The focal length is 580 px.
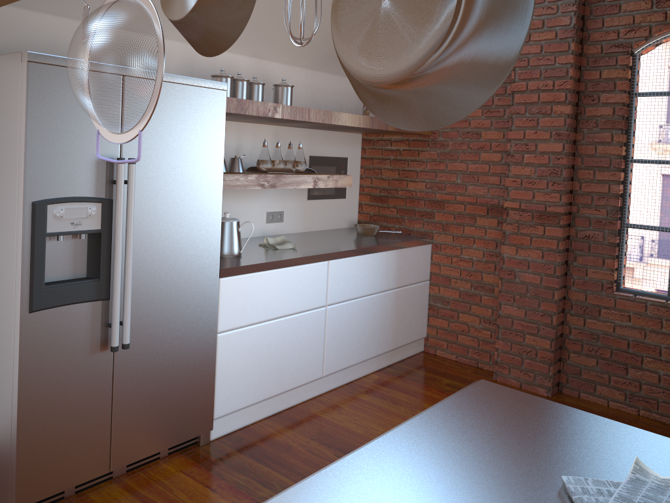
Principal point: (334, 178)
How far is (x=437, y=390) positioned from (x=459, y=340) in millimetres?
608

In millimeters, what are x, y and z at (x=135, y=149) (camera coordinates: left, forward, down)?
(838, 2422, -123)

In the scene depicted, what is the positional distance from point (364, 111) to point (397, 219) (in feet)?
3.09

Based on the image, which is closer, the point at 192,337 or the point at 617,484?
the point at 617,484

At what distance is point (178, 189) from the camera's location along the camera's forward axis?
2.59m

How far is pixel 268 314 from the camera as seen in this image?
121 inches

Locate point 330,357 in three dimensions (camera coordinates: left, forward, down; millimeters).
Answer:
(26, 3501, 1087)

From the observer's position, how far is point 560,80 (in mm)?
3567

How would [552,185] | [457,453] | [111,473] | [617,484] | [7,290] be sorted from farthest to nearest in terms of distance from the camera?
[552,185] > [111,473] > [7,290] > [457,453] > [617,484]

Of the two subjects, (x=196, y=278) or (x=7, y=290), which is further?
(x=196, y=278)

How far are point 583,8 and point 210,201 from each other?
2.59m

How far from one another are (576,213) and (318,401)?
1.97 m

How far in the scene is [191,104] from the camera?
262 cm

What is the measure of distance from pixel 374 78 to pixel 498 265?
3599 mm

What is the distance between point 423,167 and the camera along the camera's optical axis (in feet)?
14.3

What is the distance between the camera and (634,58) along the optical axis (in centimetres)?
349

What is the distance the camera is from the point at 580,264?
11.9 feet

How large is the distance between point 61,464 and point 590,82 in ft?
11.3

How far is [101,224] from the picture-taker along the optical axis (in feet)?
7.61

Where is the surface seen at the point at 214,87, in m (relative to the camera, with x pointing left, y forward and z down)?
(0.56, 2.71, -0.43)

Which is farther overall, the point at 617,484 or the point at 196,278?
the point at 196,278

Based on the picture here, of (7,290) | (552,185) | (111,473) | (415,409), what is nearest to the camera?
(7,290)

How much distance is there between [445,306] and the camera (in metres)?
4.26
